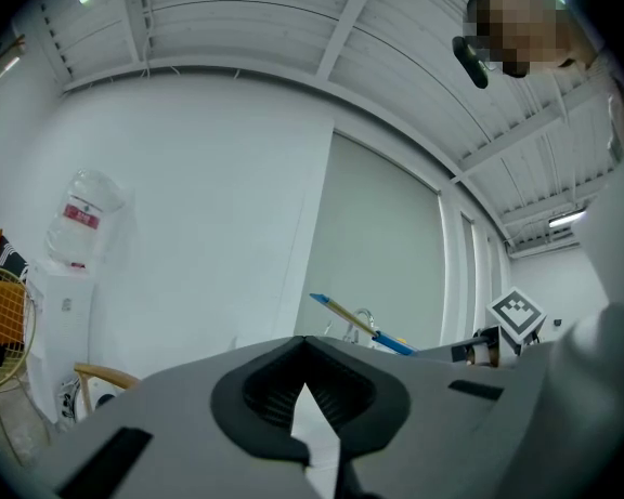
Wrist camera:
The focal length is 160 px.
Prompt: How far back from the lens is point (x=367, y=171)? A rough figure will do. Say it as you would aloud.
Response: One hundred thirty-five centimetres.

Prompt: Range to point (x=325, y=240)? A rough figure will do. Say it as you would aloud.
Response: One hundred four centimetres.

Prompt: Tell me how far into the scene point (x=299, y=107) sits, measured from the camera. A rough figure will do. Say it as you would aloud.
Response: One hundred ten centimetres.

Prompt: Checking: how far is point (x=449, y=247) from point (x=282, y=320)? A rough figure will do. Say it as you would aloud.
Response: One hundred eighty-nine centimetres.

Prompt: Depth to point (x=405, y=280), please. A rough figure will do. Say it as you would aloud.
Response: One hundred twenty-two centimetres.

